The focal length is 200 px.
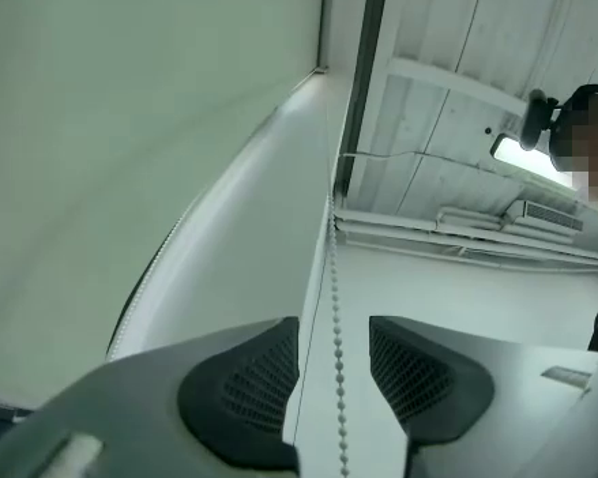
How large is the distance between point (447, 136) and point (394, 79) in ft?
2.022

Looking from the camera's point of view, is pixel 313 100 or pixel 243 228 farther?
pixel 313 100

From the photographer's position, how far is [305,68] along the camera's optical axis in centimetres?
72.2

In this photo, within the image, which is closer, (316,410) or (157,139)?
(157,139)

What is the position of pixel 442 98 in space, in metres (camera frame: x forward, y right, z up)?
(1.018, 0.968, 0.966)

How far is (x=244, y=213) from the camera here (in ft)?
1.084

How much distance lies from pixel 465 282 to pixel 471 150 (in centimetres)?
133.2

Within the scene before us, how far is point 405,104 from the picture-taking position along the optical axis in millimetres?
1141

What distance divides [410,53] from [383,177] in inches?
40.36

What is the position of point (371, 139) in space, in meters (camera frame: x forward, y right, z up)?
(1.261, 0.490, 0.689)

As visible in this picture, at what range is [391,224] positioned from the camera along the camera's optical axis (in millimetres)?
1631

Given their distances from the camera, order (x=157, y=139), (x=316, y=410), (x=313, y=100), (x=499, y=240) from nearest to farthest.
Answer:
(x=157, y=139)
(x=313, y=100)
(x=316, y=410)
(x=499, y=240)

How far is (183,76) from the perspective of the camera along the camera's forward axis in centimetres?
22.3

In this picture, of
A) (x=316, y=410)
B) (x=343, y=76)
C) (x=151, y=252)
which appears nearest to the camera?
(x=151, y=252)

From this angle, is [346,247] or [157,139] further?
[346,247]

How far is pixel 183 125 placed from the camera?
26.3 cm

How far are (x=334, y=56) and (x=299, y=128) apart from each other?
2.494 feet

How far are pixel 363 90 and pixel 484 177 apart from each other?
133.9 centimetres

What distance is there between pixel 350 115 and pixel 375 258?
1.321m

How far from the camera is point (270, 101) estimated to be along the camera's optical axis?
20.59 inches

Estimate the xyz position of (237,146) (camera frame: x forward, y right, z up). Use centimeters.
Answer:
(43.1, -14.2, 20.5)

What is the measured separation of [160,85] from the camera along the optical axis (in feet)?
0.641

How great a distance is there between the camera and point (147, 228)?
10.03 inches
